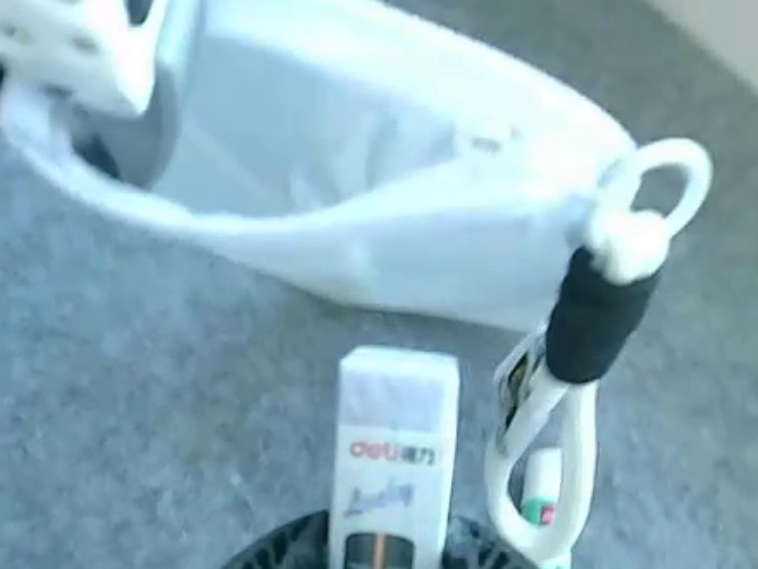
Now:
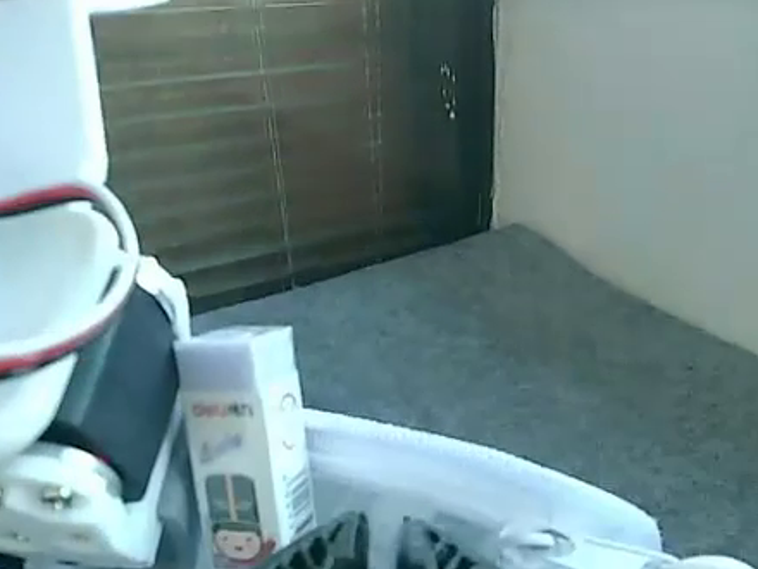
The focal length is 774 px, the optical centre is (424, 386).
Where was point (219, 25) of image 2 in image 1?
out of view
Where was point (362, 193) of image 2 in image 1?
out of view
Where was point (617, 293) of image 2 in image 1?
[625, 0]
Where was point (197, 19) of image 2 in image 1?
out of view
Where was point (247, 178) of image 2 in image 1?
out of view
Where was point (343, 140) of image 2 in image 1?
out of view
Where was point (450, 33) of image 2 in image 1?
out of view
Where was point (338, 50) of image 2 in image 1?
out of view
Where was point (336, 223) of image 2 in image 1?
out of view
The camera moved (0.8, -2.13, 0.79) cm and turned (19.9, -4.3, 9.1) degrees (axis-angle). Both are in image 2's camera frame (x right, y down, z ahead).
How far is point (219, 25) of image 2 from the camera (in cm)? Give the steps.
Same point in image 1: out of view, so can't triangulate
Depth ≈ 55.0 cm
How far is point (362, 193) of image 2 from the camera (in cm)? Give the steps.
Same point in image 1: out of view, so can't triangulate
Depth ≈ 66.0 cm
